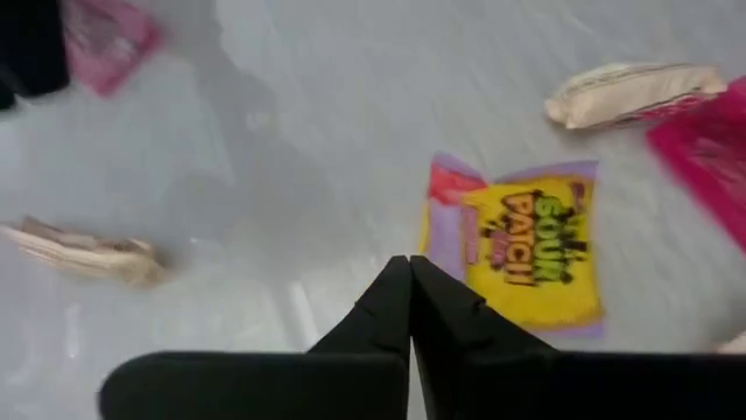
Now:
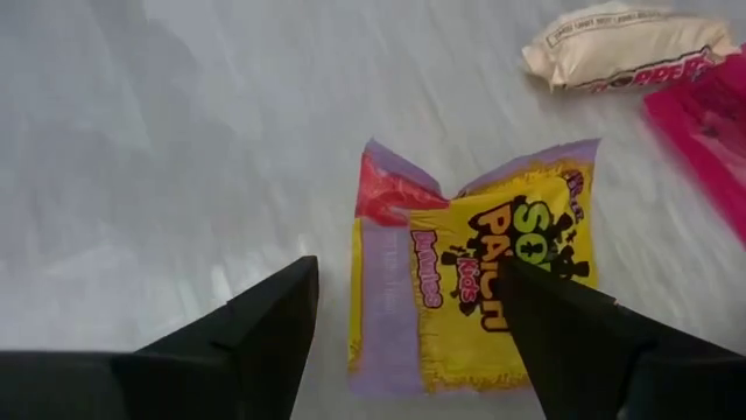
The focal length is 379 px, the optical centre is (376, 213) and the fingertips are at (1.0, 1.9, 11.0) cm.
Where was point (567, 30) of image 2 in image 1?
[575, 89]
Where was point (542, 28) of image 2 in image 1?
[561, 80]
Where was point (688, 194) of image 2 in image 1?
[686, 204]
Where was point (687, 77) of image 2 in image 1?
[683, 112]
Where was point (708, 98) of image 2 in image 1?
[702, 127]
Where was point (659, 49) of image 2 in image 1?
[652, 96]
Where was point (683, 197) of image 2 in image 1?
[682, 207]
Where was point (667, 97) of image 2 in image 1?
[666, 128]
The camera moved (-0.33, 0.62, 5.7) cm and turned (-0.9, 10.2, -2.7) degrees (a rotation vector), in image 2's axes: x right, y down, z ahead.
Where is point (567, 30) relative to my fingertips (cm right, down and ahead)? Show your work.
In image 1: (575, 89)
Lens distortion: small
With the camera's turn undone = (575, 89) rotated by (0.9, -10.2, 2.7) degrees = (501, 99)
Shift in y = 99 − 30 = 69 px
Pixels from centre = 99 − 213 = -114 px
Depth = (focal length × move down − pixels from centre × move ahead) ÷ shift = (379 × 0.62 − (-114) × 5.7) ÷ 69 = (234.98 − (-649.8)) ÷ 69 = 884.78 ÷ 69 = 12.8 cm
Right of the camera = (x − centre x) × depth ÷ focal length = (567 − 376) × 12.8 ÷ 379 = 6.5 cm
Down from the camera = (y − centre y) × depth ÷ focal length = (30 − 213) × 12.8 ÷ 379 = -6.2 cm
Offset = (right, down, depth) − fingertips = (6.5, -6.2, 12.8) − (1.0, 1.9, 11.0) = (5.5, -8.1, 1.8) cm
Would closing now pinch that exact spot? no
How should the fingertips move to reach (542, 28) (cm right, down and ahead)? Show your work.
In image 1: (561, 80)
Lens distortion: small
With the camera's turn undone = (561, 80) rotated by (0.9, -10.2, 2.7) degrees = (490, 89)
Shift in y = 89 − 28 = 61 px
Pixels from centre = 89 − 213 = -124 px
Depth = (focal length × move down − pixels from centre × move ahead) ÷ shift = (379 × 0.62 − (-124) × 5.7) ÷ 61 = (234.98 − (-706.8)) ÷ 61 = 941.78 ÷ 61 = 15.4 cm
Right of the camera = (x − centre x) × depth ÷ focal length = (542 − 376) × 15.4 ÷ 379 = 6.7 cm
Down from the camera = (y − centre y) × depth ÷ focal length = (28 − 213) × 15.4 ÷ 379 = -7.5 cm
Offset = (right, down, depth) − fingertips = (6.7, -7.5, 15.4) − (1.0, 1.9, 11.0) = (5.7, -9.4, 4.4) cm
Would closing now pinch that exact spot? no
